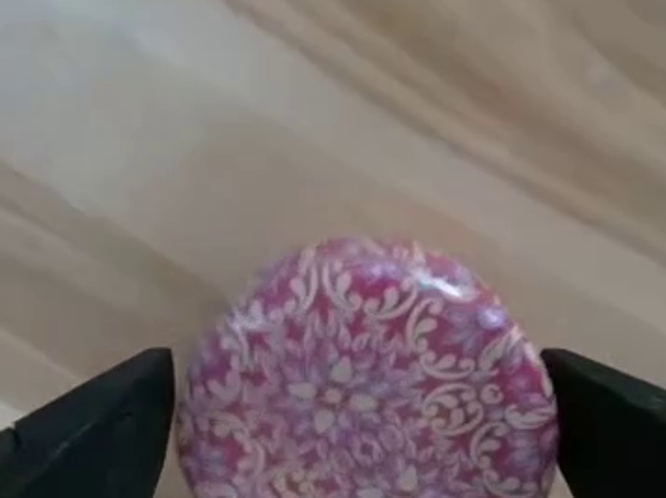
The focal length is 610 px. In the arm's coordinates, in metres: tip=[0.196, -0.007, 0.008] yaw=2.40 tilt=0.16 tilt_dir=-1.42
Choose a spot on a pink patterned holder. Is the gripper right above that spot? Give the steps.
Pink patterned holder: pixel (368, 420)
Where the gripper would land: (369, 371)
Error right in the picture ~ 0.001 m
Error up in the picture ~ -0.001 m
Picture right, in the arm's axes = (cos(yaw), sin(yaw)) = (cos(2.40), sin(2.40)) = (-0.737, 0.675)
Picture up, in the arm's axes = (-sin(yaw), cos(yaw)) = (-0.675, -0.737)
Move = error right * picture right + error up * picture up = 0.001 * (-0.737, 0.675) + (-0.001) * (-0.675, -0.737) = (0.000, 0.001) m
New position = tip + move = (0.196, -0.007) + (0.000, 0.001) = (0.196, -0.006) m
Length of the move = sqrt(0.000**2 + 0.001**2) = 0.001 m
Lined up (within 0.02 m)? 0.001 < 0.02, so yes
